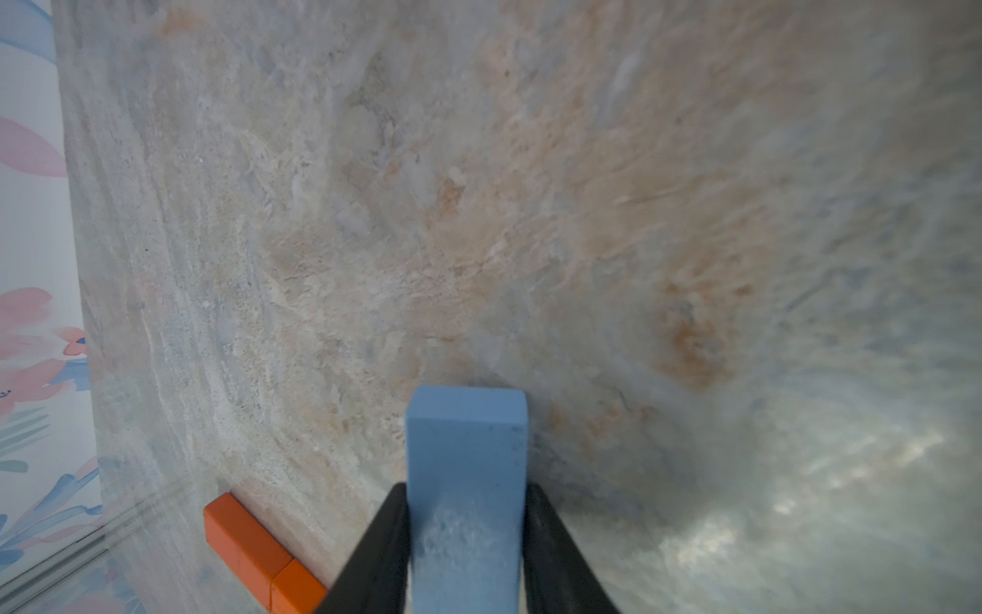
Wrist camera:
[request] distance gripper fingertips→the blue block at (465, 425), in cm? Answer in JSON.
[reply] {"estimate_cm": 3.2}
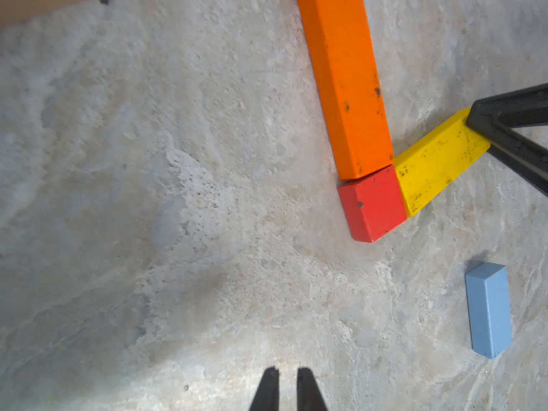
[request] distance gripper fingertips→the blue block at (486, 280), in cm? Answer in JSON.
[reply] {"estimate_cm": 17.5}
